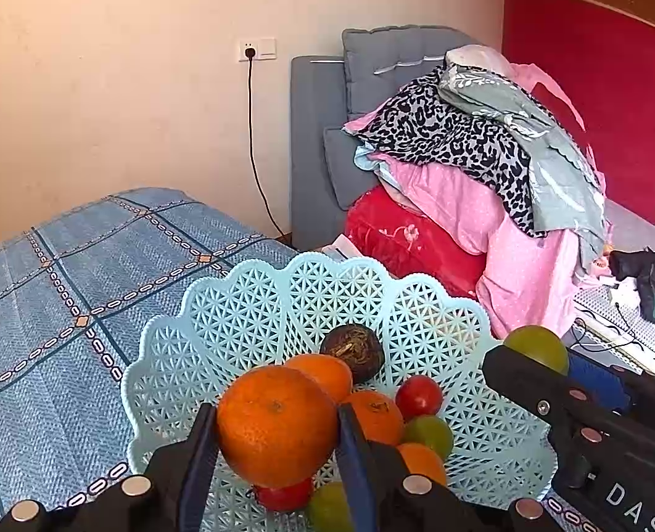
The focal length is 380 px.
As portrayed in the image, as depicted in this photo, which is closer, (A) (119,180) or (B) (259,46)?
(A) (119,180)

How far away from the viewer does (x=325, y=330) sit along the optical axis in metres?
0.262

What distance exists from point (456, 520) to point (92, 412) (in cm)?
22.6

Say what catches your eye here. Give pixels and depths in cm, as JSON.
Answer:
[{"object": "orange", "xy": [276, 424], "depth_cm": 9.9}, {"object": "basket", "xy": [494, 446], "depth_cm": 17.9}]

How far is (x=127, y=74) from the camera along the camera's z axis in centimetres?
94.1

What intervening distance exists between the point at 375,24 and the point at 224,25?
867mm

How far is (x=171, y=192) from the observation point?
18.59 inches

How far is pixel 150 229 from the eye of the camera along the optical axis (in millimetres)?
377

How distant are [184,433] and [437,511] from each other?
136 millimetres

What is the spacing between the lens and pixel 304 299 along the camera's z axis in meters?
0.262

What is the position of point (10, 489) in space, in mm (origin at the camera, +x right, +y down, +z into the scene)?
(-188, 129, 137)

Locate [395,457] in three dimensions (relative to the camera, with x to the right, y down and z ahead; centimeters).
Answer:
(1.9, 4.9, 8.9)

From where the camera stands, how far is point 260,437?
0.097 meters

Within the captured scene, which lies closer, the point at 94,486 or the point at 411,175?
the point at 94,486

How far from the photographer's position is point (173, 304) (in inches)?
11.25

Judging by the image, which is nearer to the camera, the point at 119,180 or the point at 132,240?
the point at 132,240

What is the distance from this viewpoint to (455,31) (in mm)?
1822

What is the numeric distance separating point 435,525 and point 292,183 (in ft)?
5.365
